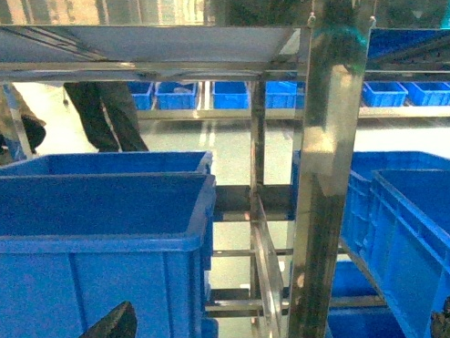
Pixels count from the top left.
1. How far should the hand move laterally to line up with the ribbed dark blue crate at column 65, row 248, in millimetres? Number only. Use signs: + is right.
-200
2. how far do the fingers have to go forward to get to the ribbed dark blue crate at column 65, row 248
(in millimetres) Number only.
230
